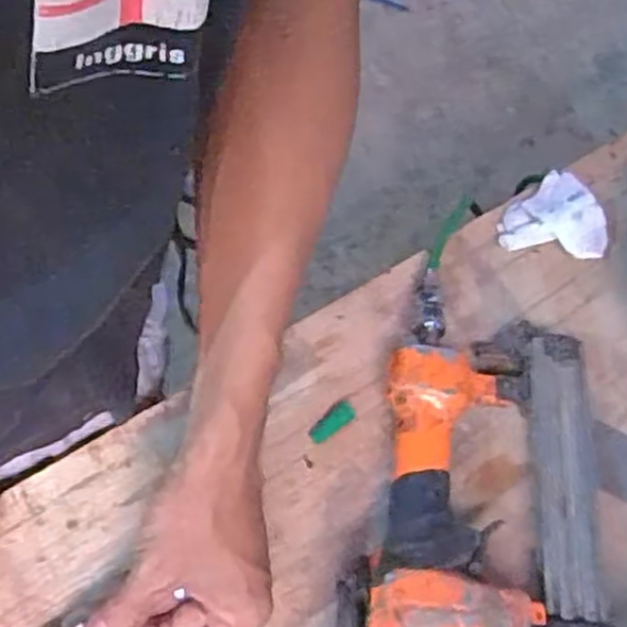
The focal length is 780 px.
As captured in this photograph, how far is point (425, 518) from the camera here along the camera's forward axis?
484 mm

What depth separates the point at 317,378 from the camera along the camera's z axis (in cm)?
55.3

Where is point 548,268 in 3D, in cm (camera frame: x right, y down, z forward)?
(17.9, -3.4, 58.0)

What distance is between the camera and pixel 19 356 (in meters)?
0.38

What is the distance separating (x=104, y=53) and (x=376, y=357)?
31.4cm

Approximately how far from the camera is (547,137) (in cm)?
146.4

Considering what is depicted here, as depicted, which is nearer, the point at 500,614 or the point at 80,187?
the point at 80,187

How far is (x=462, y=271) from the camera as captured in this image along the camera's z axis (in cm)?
58.8

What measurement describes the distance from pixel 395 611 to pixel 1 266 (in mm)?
271

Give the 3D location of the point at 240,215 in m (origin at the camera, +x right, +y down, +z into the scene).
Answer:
(-0.038, -0.052, 0.416)

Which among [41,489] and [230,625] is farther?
[41,489]

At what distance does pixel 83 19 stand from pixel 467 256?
14.88 inches

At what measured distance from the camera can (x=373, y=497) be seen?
19.85 inches

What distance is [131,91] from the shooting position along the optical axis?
30.1cm

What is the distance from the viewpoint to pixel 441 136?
1.49 m

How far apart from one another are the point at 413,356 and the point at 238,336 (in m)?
0.14

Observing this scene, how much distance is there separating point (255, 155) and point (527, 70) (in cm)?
132.9

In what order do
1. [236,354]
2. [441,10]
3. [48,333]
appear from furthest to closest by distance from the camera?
1. [441,10]
2. [236,354]
3. [48,333]

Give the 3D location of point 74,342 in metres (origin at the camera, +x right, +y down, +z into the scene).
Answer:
(-0.115, 0.014, 0.394)

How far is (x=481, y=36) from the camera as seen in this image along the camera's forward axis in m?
1.62

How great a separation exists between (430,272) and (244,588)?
0.830ft

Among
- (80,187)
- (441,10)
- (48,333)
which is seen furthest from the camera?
(441,10)

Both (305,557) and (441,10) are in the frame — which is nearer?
(305,557)
